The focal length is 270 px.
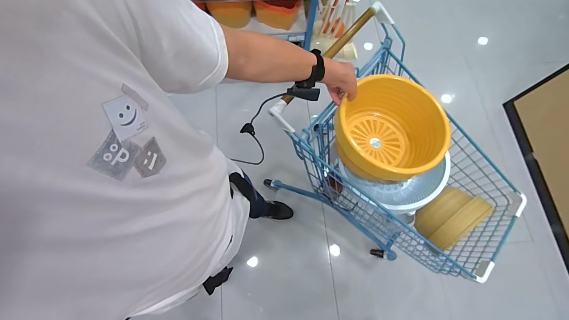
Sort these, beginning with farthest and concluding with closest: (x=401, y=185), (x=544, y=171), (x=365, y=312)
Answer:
(x=544, y=171)
(x=365, y=312)
(x=401, y=185)

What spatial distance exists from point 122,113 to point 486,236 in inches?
44.15

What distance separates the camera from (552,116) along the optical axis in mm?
1523

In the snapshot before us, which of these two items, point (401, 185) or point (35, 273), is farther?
point (401, 185)

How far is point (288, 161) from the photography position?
5.059 feet

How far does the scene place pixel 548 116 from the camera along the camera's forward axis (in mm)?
1534

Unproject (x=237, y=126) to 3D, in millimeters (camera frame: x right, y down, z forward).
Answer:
(-301, -216, 1717)

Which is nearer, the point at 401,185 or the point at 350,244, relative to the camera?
the point at 401,185

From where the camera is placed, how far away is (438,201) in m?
0.934

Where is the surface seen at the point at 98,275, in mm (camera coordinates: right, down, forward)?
(-192, 120, 278)

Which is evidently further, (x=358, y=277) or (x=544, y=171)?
(x=544, y=171)

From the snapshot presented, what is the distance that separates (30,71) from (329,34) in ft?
5.265

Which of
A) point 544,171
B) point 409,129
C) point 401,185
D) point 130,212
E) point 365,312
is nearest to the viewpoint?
point 130,212

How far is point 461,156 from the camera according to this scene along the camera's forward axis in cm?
96.2

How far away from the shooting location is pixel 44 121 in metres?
0.188

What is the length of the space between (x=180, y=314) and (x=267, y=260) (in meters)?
0.491

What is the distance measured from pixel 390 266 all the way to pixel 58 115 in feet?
5.089

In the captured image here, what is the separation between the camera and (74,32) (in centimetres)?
19.4

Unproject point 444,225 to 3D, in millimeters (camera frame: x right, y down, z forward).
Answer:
(527, 216, 886)

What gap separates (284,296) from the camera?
1.371 metres

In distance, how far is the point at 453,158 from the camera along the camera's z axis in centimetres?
99.8

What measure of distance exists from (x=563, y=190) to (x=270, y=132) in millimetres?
1698

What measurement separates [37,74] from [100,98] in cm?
4.1
